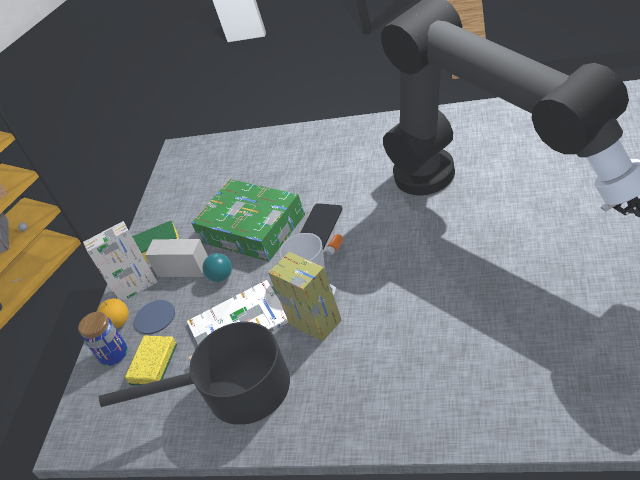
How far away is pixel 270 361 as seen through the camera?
5.007 ft

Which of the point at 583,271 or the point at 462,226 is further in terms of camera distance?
the point at 462,226

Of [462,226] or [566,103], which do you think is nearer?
[566,103]

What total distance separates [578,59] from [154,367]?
225.4 cm

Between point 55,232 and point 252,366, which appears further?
point 55,232

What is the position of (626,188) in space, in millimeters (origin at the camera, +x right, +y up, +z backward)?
(508, 85, -1294)

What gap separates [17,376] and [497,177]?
172.5cm

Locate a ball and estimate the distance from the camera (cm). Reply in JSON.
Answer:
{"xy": [217, 267], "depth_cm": 167.8}

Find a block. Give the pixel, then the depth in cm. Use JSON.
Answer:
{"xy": [176, 257], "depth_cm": 171.8}

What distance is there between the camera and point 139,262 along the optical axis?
171.6cm

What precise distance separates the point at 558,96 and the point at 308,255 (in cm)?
63.9

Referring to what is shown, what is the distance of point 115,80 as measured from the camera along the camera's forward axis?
385.4cm

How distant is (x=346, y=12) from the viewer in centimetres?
379.0

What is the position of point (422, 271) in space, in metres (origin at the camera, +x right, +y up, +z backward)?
(0.211, -0.065, -1.605)

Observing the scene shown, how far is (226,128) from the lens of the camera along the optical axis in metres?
3.32

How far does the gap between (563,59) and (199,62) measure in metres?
1.70

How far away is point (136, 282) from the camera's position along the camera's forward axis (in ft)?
5.71

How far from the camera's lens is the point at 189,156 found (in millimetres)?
2094

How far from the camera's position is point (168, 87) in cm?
368.2
